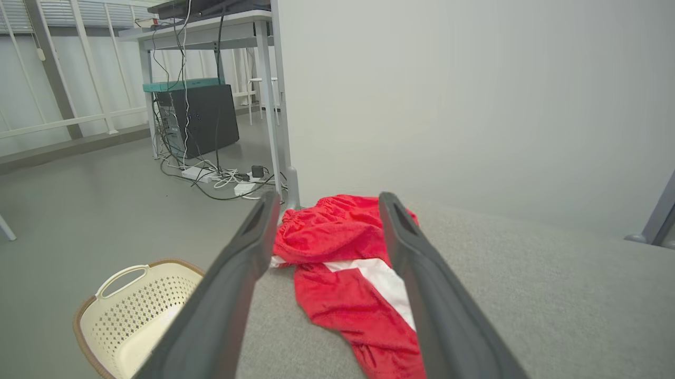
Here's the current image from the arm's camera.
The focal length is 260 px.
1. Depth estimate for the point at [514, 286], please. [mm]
Approx. 273 mm.
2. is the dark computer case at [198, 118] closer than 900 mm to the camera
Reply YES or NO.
NO.
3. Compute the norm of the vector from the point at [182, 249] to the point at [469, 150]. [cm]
Approx. 106.3 cm.
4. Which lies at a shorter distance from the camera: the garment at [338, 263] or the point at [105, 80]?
The garment at [338, 263].
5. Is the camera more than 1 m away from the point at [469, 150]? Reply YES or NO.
NO.
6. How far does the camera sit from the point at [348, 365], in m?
Approx. 0.212 m.
